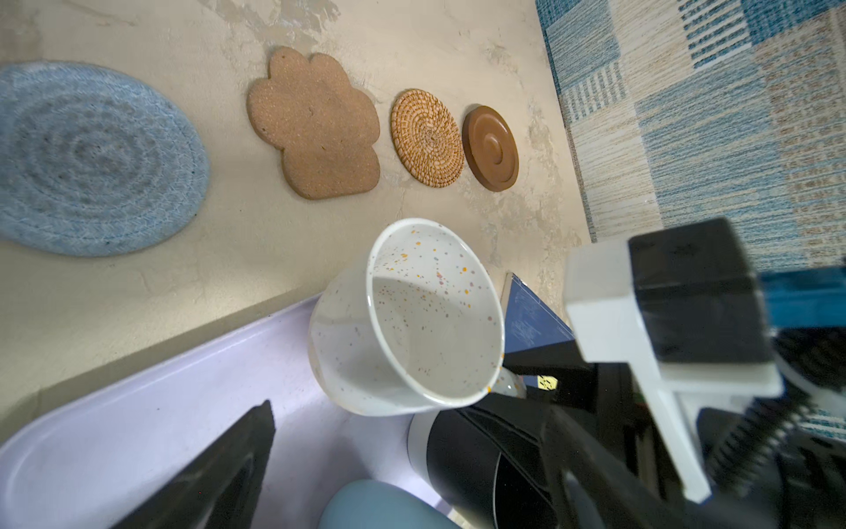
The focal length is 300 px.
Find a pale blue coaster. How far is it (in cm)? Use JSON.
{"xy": [91, 160], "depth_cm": 16.7}
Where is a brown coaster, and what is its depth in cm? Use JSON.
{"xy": [489, 149], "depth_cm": 40.1}
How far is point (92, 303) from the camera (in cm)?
16.4
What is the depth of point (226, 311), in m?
0.201
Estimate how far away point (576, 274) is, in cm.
10.4
